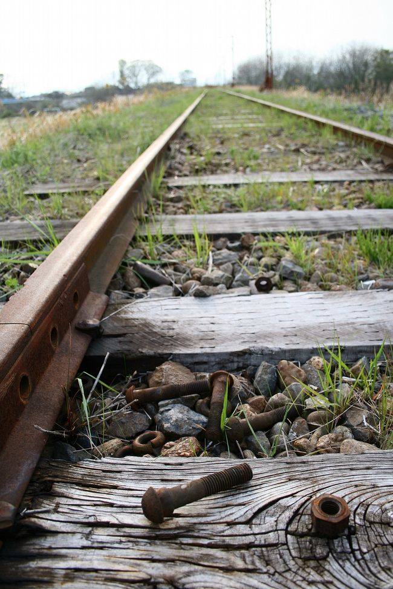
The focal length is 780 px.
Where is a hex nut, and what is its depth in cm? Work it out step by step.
Location: (329, 515)
Edges: (328, 493), (331, 537)
Span in the image = √((331 - 328)² + (537 - 493)²) = 44 px
True span ≈ 4.5 cm
Depth = focal length · true span / span in the image = 780 · 4.5 / 44 = 79.8 cm
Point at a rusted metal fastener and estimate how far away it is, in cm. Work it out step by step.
Location: (191, 491)
Edges: (143, 509), (251, 469)
Span in the image = √((251 - 143)² + (509 - 469)²) = 115 px
True span ≈ 12.3 cm
Depth = focal length · true span / span in the image = 780 · 12.3 / 115 = 83.4 cm
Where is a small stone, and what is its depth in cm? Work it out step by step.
Location: (180, 421)
Edges: (154, 418), (207, 424)
Span in the image = √((207 - 154)² + (424 - 418)²) = 53 px
True span ≈ 7.4 cm
Depth = focal length · true span / span in the image = 780 · 7.4 / 53 = 108.9 cm
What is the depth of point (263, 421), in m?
1.08
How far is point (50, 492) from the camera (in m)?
0.88
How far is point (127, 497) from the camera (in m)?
0.87
